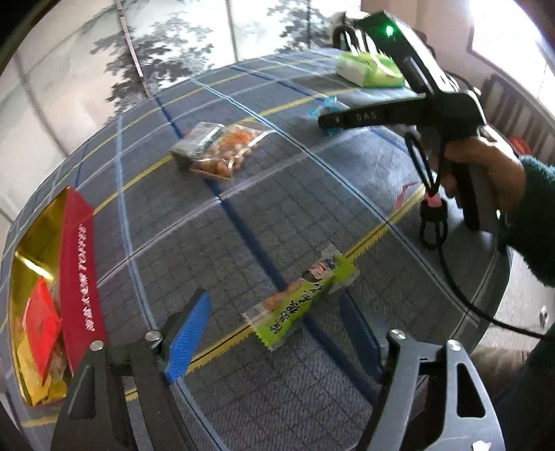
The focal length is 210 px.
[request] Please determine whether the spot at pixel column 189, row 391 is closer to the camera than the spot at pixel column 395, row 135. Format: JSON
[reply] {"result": true}
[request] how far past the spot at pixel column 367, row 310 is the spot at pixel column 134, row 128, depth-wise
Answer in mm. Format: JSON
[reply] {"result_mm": 213}
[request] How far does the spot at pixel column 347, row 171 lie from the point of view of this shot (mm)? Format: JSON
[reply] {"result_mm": 194}
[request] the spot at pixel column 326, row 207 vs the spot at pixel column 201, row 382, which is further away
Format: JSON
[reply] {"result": "spot at pixel column 326, row 207"}
